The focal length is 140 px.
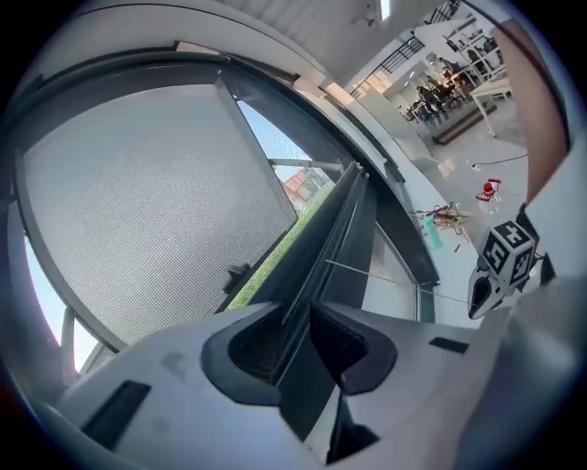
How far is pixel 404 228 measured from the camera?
47.3cm

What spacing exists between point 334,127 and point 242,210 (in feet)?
1.395

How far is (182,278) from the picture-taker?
0.304 m

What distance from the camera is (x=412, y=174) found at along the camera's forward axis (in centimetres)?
155.4

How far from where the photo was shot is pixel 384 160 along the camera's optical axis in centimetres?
166.0

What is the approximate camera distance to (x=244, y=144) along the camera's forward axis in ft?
1.644

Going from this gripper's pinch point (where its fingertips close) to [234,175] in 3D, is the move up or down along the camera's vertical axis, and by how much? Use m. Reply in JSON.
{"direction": "up", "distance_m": 0.267}

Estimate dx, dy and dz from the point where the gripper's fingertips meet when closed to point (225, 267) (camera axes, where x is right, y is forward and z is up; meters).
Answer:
(-0.233, 0.293, -0.054)

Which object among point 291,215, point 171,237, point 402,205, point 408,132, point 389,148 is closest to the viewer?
point 171,237

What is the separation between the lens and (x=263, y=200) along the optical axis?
0.555 meters

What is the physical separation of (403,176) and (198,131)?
2.241 meters

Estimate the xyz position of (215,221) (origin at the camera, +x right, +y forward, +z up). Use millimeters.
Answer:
(-256, 399, 38)

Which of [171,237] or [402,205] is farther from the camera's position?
[402,205]

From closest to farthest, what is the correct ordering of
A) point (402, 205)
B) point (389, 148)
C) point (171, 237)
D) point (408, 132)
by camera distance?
point (171, 237)
point (402, 205)
point (408, 132)
point (389, 148)

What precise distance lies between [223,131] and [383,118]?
2.247 meters

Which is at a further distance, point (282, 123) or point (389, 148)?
point (389, 148)

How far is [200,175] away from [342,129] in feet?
1.598

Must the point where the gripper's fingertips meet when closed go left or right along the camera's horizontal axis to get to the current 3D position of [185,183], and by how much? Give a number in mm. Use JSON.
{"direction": "left", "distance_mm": 338}

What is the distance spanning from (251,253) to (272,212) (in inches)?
7.90

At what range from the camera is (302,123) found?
40.1 cm

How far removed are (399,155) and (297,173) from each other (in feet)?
7.404

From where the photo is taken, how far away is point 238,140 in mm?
482

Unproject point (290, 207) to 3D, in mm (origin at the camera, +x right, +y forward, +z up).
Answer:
(-28, 631, 124)

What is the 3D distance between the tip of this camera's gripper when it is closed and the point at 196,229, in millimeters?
392

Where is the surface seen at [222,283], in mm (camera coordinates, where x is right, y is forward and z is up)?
(-229, 386, -153)

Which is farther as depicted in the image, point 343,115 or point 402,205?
point 343,115

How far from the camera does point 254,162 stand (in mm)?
536
